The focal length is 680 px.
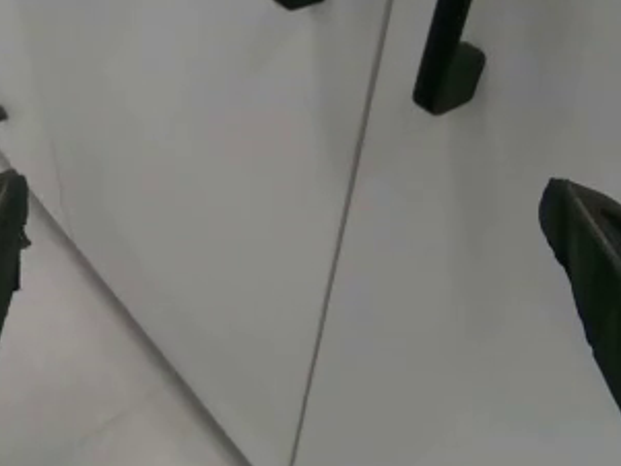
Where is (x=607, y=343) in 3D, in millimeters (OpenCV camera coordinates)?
(45, 17, 109)

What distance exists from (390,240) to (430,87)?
0.338 ft

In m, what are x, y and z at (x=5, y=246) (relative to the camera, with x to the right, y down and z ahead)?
(-0.052, 0.002, 0.112)

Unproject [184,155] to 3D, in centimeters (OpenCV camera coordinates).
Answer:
(-8.2, -5.1, 43.8)

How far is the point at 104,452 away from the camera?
73.5 centimetres

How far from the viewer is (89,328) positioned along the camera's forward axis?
838 mm

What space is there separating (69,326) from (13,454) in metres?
0.171

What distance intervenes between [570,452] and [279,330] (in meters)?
0.202

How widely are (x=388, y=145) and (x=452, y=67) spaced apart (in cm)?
6.7

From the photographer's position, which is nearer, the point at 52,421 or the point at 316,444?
the point at 316,444

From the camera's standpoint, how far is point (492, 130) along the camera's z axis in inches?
10.00

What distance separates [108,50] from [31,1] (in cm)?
14.0

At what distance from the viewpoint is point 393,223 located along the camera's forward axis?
0.318 metres

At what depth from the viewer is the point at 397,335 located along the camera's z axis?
35.4cm

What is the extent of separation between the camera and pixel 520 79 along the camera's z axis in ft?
0.771

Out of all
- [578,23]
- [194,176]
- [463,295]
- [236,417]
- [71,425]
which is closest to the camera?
[578,23]

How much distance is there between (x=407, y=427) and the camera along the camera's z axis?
0.382 metres

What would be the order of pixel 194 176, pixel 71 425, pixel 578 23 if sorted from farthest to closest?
pixel 71 425, pixel 194 176, pixel 578 23

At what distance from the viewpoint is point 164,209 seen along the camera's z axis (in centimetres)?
51.1

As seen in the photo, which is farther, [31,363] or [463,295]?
[31,363]

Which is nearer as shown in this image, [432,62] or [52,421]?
[432,62]

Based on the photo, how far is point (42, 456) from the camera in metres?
0.724

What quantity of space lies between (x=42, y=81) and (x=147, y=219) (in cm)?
19.1
